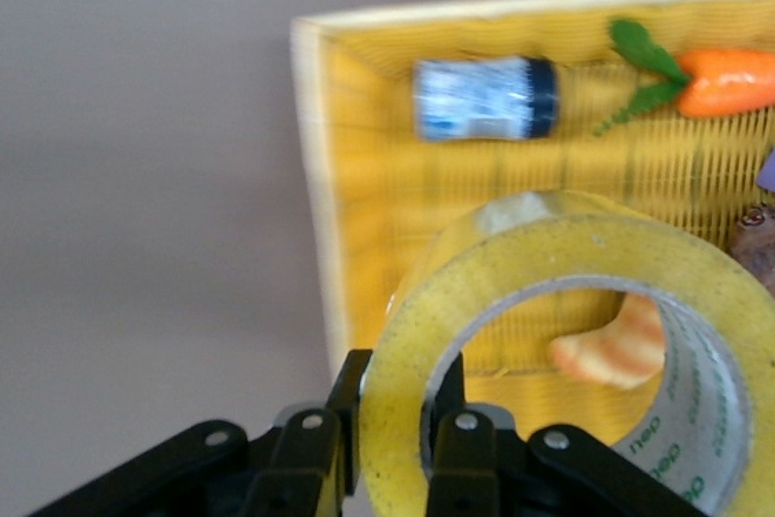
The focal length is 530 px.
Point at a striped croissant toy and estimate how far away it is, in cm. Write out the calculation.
Pixel: (620, 355)
Opposite edges: (600, 328), (637, 386)
Apparent size = sqrt((637 - 600)^2 + (386 - 328)^2) = 69 px
Real size ≈ 4.4 cm
Distance from the camera = focal length * real size / apparent size = 530 * 4.4 / 69 = 33.8 cm
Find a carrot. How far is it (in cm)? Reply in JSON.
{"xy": [711, 83], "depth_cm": 30.6}
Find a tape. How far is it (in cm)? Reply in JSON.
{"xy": [727, 433], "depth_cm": 13.3}
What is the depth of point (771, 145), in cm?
35.0
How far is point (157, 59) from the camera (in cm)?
35.1
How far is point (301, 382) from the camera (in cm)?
39.8
